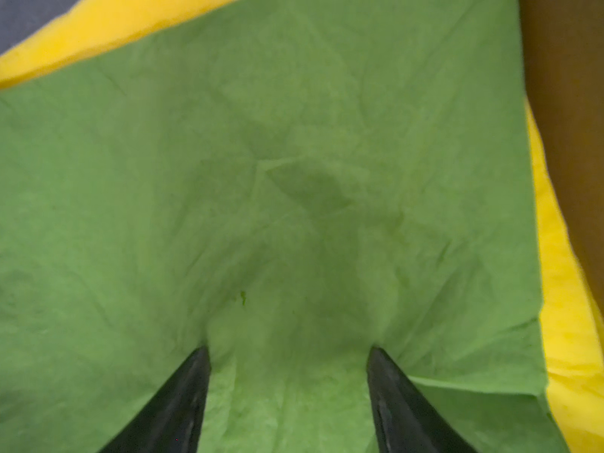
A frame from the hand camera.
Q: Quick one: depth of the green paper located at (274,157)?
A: I'd estimate 0.076 meters.
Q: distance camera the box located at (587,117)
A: Roughly 0.067 meters from the viewpoint.
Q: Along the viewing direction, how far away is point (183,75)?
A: Roughly 0.071 meters.
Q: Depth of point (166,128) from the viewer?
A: About 0.074 meters from the camera.
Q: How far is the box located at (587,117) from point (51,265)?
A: Estimated: 0.155 meters.
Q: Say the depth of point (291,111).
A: Somewhere near 0.074 meters.
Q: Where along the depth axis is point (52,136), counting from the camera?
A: 0.072 meters, roughly.
